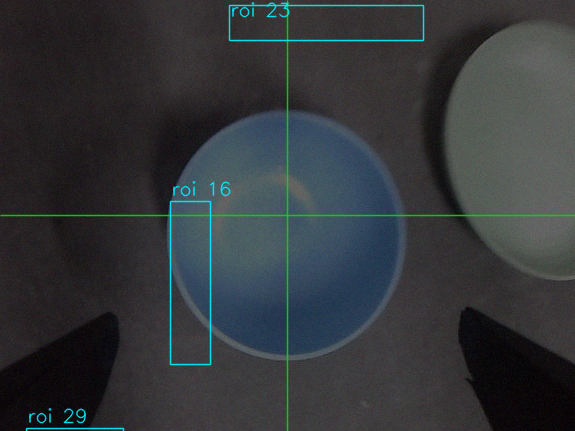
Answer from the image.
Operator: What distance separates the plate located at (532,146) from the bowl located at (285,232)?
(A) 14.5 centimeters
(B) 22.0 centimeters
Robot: B
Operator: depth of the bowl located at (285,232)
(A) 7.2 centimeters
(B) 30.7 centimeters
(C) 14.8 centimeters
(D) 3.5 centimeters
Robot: B
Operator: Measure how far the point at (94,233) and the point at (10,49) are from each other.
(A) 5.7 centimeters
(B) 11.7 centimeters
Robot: B
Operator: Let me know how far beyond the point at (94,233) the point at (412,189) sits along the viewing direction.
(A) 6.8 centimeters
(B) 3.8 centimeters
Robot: A
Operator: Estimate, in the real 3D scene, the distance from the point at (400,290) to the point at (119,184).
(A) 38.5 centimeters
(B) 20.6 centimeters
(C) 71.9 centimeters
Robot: B
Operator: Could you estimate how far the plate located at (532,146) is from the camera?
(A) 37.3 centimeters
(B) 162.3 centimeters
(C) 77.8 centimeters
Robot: A
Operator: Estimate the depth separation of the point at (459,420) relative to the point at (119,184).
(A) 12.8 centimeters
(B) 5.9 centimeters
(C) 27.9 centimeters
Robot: B
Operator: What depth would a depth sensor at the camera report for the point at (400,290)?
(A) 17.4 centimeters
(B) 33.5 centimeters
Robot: B
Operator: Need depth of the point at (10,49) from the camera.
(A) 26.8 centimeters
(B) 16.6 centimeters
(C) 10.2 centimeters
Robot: A
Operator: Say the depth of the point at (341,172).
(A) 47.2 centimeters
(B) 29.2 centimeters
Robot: B
